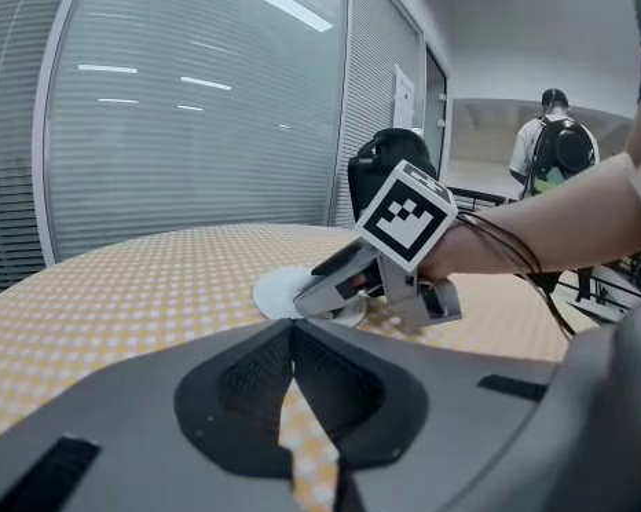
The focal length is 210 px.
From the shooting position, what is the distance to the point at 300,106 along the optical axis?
671 millimetres

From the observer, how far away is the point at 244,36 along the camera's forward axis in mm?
409

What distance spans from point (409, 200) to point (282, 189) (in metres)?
0.673

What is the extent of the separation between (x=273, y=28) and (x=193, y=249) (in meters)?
0.801

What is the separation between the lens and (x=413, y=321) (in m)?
0.224

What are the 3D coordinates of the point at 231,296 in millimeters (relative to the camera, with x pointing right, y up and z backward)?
(-117, -58, -265)

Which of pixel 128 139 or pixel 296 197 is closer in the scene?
pixel 128 139

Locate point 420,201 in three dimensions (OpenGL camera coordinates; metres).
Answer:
(0.082, 0.042, -0.161)

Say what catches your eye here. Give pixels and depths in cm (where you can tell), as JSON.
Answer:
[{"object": "plate", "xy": [282, 293], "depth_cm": 27.6}, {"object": "backpack", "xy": [556, 150]}]

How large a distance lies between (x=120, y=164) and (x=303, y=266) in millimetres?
540

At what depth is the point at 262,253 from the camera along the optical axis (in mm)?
411

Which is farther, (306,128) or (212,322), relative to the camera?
(306,128)

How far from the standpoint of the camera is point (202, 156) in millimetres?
504

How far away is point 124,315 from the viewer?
17.7cm

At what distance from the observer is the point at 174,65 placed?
0.326m

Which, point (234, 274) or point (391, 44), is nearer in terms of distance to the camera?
point (234, 274)

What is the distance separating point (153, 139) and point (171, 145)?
53mm

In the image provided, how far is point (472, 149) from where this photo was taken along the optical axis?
7.204 feet
